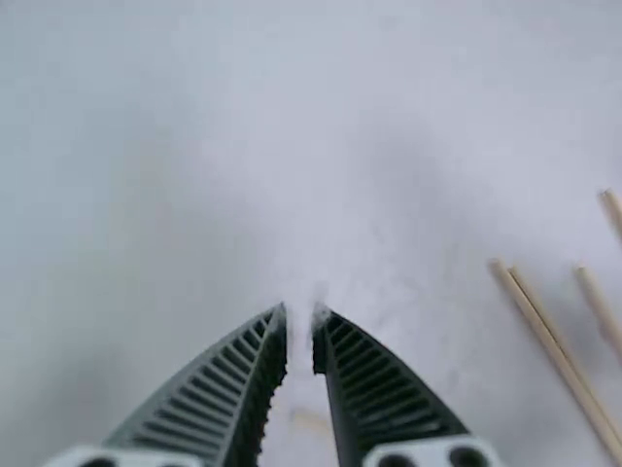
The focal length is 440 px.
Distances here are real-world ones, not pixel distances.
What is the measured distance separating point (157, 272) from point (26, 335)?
0.218 ft

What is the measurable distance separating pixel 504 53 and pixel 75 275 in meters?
0.305

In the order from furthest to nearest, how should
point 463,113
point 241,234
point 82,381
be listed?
point 463,113, point 241,234, point 82,381

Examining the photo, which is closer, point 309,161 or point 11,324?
point 11,324

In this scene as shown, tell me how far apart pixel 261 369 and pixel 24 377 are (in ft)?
0.530

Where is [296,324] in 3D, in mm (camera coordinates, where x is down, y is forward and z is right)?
(46, 222, -8)

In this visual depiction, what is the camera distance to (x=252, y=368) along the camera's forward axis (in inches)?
3.99

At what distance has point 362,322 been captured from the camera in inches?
8.82

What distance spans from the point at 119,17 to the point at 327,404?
0.934ft

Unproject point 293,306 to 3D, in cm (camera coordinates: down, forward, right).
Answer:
(3.7, 22.5, -1.0)

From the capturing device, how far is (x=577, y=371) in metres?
0.219

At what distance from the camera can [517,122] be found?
0.281 meters

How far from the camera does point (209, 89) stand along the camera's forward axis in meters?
0.280

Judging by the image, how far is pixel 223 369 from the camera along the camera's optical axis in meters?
0.102

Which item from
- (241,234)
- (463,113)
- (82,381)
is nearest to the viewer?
(82,381)

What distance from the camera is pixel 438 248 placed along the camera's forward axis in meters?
0.242

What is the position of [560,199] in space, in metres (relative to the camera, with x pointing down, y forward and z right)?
(-0.020, 0.259, 0.146)

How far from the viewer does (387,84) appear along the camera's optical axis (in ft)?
0.950

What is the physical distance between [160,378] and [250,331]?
0.114 metres

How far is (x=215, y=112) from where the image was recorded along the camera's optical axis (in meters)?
0.273

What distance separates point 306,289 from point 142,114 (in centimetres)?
14.9

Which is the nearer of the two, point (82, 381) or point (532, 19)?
point (82, 381)

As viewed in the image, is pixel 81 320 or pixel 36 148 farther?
pixel 36 148
